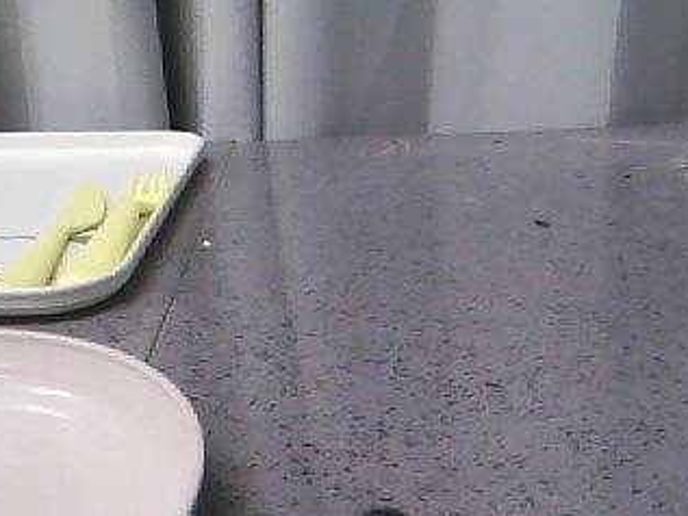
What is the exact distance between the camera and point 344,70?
0.705m

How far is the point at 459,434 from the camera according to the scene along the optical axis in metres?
0.336

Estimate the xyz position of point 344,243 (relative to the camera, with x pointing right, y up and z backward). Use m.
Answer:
(0.000, 0.007, -0.511)

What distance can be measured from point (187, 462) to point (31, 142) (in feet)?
1.448

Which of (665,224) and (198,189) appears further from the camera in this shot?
(198,189)

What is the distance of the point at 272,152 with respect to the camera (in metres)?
0.680

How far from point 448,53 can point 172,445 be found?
47.1 cm

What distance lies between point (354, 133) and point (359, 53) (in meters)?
0.053

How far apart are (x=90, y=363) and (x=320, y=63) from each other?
1.304 ft

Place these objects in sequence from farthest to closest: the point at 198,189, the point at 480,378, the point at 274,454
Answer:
1. the point at 198,189
2. the point at 480,378
3. the point at 274,454

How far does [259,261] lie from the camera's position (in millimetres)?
492

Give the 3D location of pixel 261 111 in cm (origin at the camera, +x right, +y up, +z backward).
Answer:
(-5.5, 9.7, -71.6)

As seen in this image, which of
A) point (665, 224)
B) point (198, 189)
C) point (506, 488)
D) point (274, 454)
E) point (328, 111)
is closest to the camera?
point (506, 488)

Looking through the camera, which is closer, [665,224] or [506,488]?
[506,488]

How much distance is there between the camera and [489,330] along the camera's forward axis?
1.348ft

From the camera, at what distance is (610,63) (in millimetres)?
695

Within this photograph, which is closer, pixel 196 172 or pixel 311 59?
pixel 196 172

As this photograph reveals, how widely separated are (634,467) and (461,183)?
30.4cm

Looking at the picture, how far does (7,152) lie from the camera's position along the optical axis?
66.9 centimetres

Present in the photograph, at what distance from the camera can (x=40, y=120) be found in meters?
0.721

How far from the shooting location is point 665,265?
47.0 cm

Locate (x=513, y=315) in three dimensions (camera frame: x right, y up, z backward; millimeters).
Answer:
(67, -23, -424)

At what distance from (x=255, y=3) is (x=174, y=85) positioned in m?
0.090
